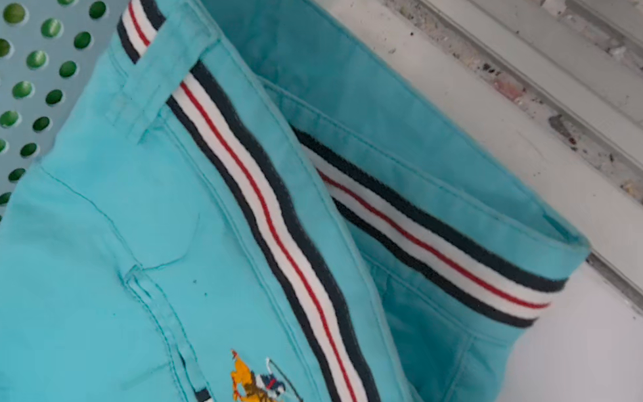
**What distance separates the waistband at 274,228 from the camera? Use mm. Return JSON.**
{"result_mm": 125}

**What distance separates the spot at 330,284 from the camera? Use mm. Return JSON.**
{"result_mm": 116}

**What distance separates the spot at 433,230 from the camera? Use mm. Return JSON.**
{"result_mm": 145}

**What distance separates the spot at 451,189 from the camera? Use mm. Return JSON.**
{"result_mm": 142}

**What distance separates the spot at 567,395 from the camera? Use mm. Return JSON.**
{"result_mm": 144}

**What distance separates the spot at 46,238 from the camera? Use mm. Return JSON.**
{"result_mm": 188}

